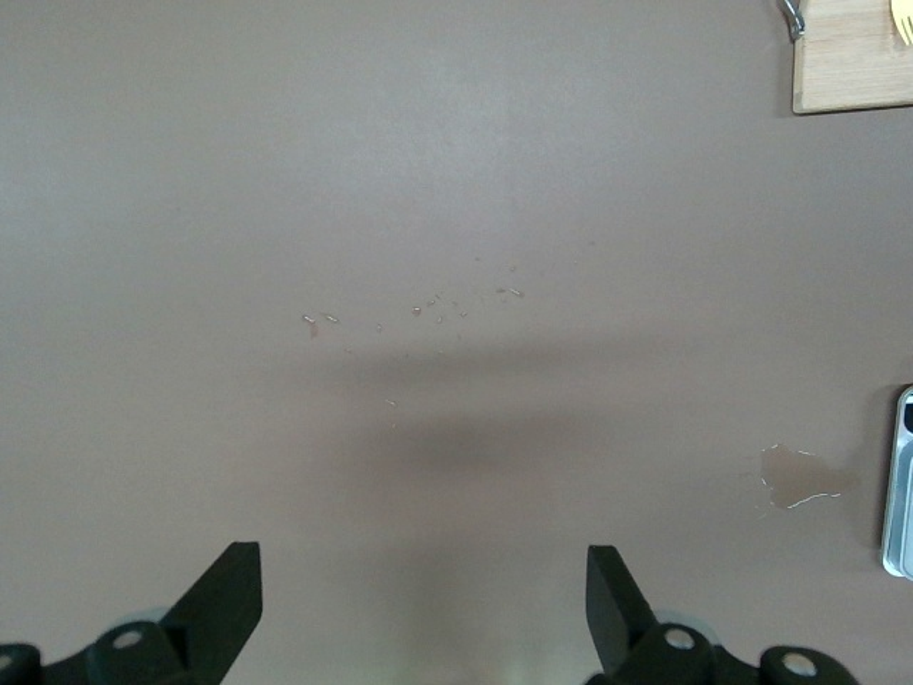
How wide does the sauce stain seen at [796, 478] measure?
roughly 55 millimetres
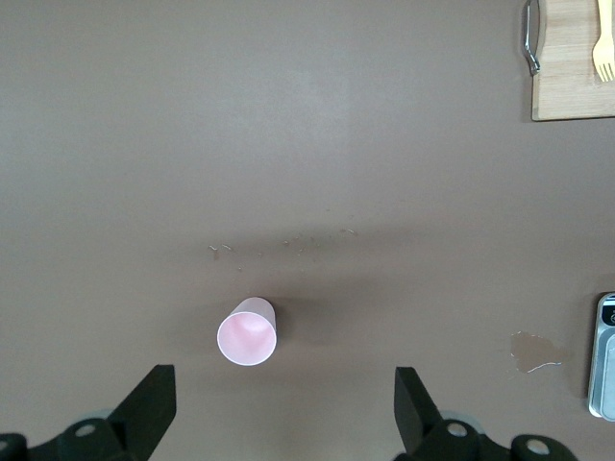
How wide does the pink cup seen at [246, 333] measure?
roughly 80 millimetres
